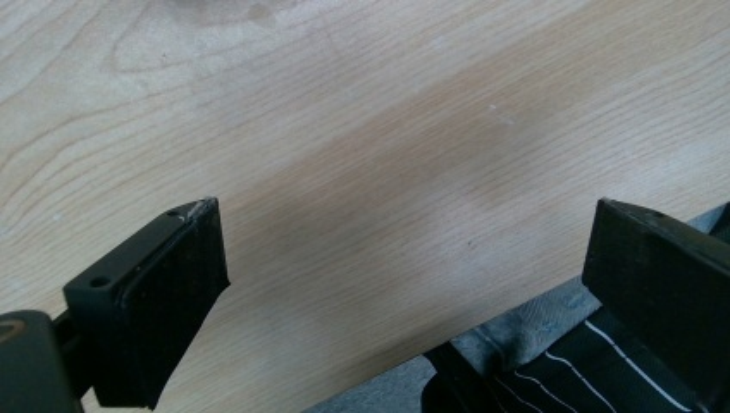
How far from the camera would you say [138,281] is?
6.0 centimetres

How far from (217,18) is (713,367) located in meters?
0.14

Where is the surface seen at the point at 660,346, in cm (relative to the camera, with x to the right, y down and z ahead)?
(5.8, 2.7, 7.3)

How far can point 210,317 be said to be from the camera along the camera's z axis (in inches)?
4.98

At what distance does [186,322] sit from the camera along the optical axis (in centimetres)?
7.6

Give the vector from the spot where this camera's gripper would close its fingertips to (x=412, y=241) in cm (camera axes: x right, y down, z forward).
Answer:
(0.6, 0.4, 0.9)

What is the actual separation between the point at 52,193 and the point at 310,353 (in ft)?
0.32

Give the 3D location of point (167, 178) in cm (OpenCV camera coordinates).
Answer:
(-6.0, -0.9, 11.4)

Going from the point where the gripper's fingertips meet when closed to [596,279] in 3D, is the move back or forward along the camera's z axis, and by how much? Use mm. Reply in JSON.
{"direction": "back", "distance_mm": 24}

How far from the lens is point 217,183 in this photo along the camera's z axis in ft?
0.38

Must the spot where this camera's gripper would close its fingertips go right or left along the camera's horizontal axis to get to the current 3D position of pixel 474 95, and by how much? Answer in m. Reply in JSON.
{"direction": "right", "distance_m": 0.023}

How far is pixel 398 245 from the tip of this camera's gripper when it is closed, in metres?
0.01

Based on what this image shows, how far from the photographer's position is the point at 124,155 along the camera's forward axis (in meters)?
0.11

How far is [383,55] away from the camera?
0.11 meters

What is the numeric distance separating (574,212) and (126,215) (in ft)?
0.47

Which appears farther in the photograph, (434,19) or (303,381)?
(303,381)

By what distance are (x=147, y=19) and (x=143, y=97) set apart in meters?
0.02

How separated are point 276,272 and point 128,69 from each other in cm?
7.4

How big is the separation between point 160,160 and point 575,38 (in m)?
0.13

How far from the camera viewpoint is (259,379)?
0.439 feet

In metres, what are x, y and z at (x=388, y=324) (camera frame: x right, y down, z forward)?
(0.008, 0.041, 0.129)

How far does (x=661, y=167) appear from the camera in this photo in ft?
0.40

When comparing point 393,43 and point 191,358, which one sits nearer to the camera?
point 393,43

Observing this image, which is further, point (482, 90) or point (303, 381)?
point (303, 381)

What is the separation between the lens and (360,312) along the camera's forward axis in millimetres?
128
